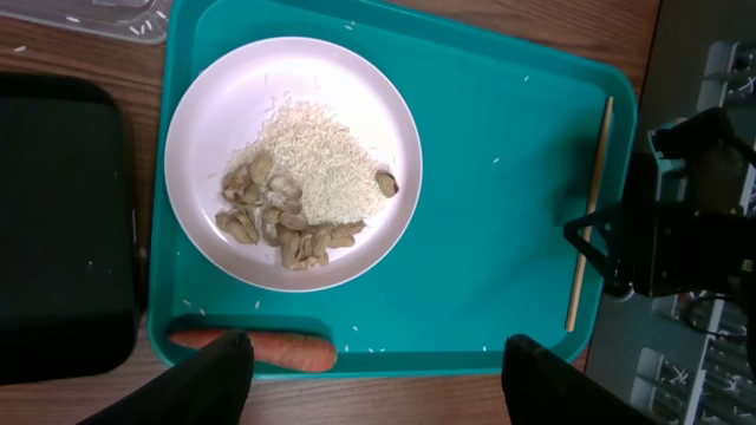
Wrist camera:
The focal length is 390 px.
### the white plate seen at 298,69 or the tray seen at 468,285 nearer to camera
The white plate.

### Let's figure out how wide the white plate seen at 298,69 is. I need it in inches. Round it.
7 inches.

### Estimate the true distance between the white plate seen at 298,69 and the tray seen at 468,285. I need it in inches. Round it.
9 inches.

